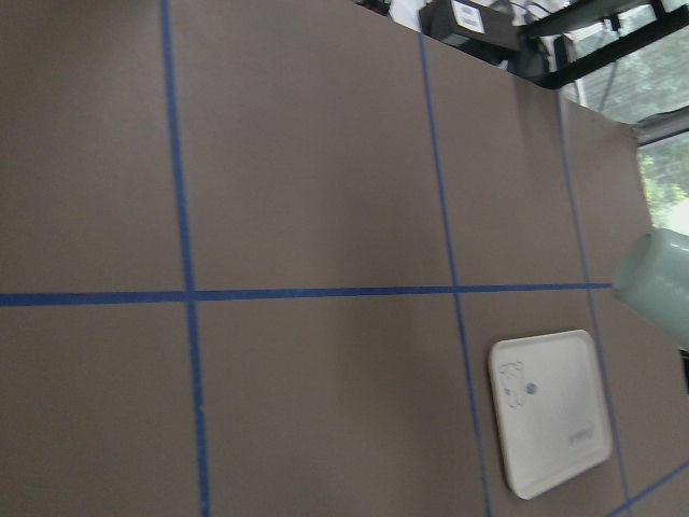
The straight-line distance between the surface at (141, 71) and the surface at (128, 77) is 0.7 inches.
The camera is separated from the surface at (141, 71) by 20.4 inches.
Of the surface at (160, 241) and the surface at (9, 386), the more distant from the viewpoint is the surface at (160, 241).
